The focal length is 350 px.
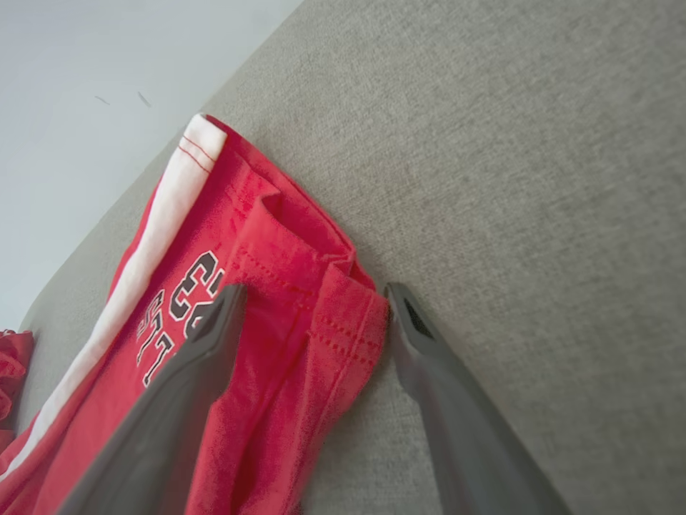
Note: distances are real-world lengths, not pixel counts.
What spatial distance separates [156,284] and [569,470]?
174 millimetres

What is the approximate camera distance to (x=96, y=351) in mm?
173

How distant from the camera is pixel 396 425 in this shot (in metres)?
0.081

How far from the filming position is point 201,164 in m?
0.156

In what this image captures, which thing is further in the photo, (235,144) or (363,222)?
(235,144)

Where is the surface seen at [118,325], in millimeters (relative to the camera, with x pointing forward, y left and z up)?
(170, 113, -34)

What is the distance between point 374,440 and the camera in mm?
84

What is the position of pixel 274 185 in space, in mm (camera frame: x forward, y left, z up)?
(136, 26, 27)

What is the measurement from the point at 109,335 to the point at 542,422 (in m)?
0.189

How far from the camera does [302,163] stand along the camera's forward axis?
0.146m

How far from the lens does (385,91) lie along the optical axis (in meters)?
0.125

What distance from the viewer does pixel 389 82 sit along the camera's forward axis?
0.125 m

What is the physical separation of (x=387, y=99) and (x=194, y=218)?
3.98 inches

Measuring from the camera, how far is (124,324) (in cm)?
17.3

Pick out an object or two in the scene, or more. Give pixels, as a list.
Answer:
- red fabric (270, 287)
